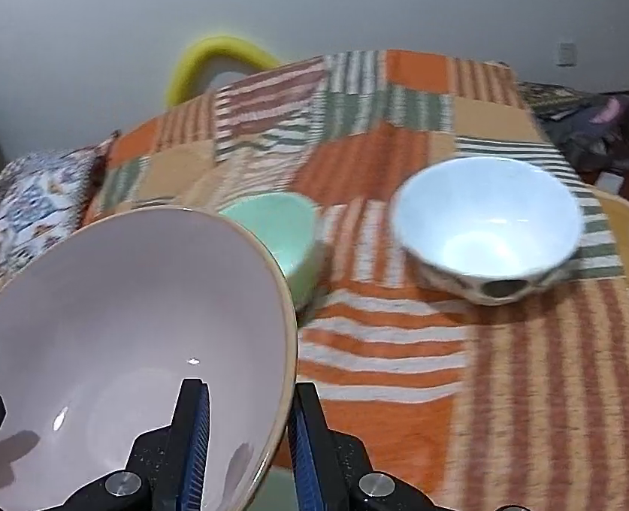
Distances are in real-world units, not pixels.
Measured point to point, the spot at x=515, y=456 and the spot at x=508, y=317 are four inches apart.
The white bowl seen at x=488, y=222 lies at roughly fourteen inches from the camera.
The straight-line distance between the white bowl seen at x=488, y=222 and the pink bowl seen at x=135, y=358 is twelve inches.
